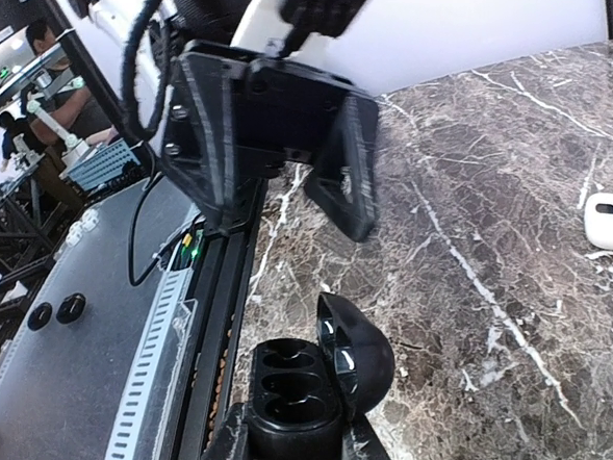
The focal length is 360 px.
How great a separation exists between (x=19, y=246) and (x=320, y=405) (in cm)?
345.5

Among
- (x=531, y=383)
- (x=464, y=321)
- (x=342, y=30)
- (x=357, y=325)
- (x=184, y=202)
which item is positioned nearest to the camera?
(x=357, y=325)

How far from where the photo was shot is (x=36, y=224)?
2672 millimetres

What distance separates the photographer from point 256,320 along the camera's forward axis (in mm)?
310

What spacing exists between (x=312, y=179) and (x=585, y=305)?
0.685ft

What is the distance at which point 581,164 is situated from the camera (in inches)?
11.09

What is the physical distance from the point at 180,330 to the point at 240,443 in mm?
291

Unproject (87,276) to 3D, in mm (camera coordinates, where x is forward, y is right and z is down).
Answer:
(501, -354, 74)

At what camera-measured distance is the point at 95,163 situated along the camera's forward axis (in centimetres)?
80.3

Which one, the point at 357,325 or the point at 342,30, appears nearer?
the point at 357,325

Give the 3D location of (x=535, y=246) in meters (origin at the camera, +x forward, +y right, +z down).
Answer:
(0.247, 0.184, 0.012)

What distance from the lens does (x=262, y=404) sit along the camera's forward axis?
0.08m

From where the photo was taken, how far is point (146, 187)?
0.67 metres

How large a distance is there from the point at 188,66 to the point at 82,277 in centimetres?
51.1

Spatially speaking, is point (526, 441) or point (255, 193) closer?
point (526, 441)

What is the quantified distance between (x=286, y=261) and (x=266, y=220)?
0.277ft

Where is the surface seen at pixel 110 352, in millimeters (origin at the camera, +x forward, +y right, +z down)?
(346, -221, 138)

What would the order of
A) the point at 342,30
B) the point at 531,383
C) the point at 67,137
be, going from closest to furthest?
the point at 342,30, the point at 531,383, the point at 67,137

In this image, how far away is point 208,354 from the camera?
0.982ft

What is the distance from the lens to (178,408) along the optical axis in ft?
0.87

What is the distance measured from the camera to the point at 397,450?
7.30 inches

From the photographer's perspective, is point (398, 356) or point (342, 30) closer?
point (342, 30)

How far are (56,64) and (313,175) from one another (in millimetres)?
821
